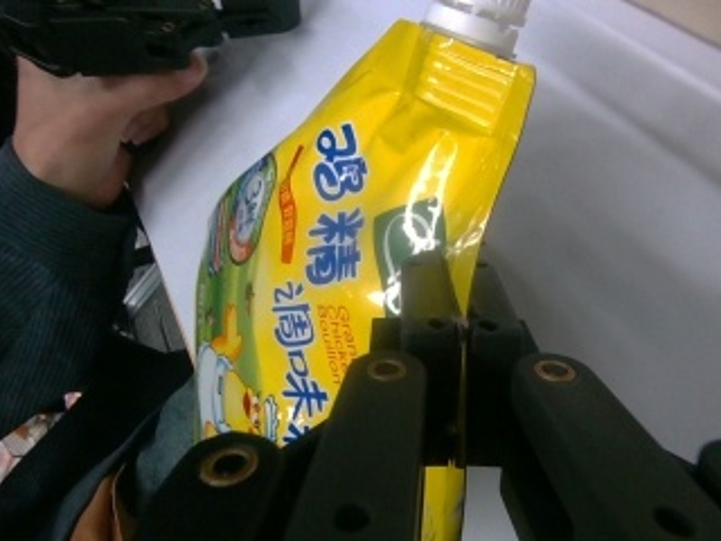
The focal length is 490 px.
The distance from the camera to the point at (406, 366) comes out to seventy-four millimetres.
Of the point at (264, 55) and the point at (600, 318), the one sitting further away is the point at (264, 55).
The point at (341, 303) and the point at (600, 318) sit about eighty-three millimetres from each other.
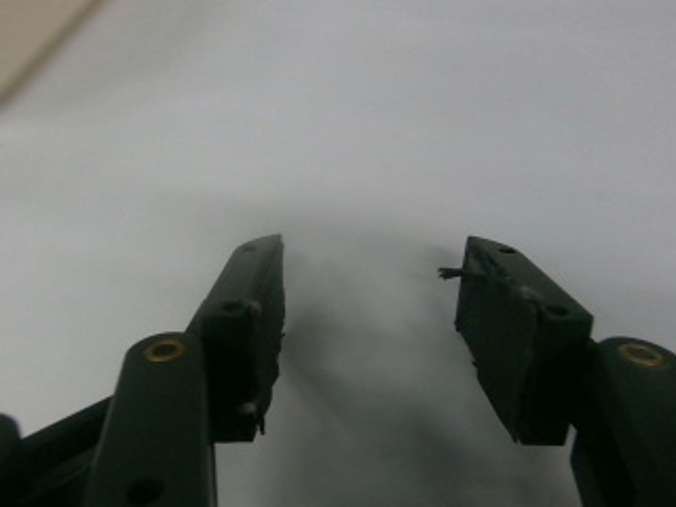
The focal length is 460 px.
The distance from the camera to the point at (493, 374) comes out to eighty-six millimetres.
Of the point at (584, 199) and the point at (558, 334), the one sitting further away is the point at (584, 199).
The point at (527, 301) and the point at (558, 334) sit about seven millimetres from each other.
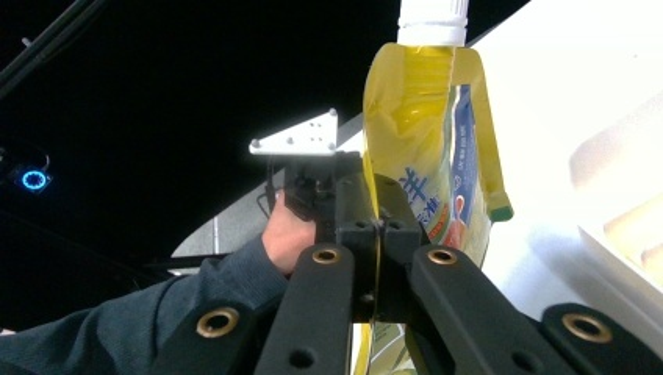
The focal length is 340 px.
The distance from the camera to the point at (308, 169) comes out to three hundred sixteen millimetres.
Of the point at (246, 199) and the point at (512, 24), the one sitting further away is the point at (246, 199).
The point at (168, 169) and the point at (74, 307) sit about five hundred forty-two millimetres from each other.
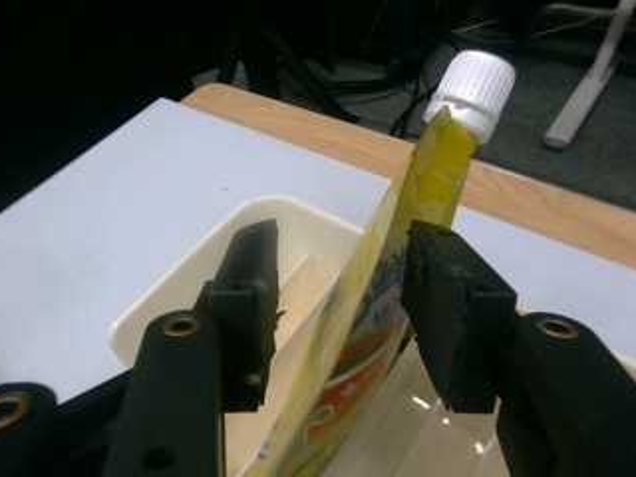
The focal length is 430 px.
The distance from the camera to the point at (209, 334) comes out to sixty-seven millimetres.
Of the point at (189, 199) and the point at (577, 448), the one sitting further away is the point at (189, 199).
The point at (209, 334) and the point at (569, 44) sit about two thousand one hundred six millimetres from each other.
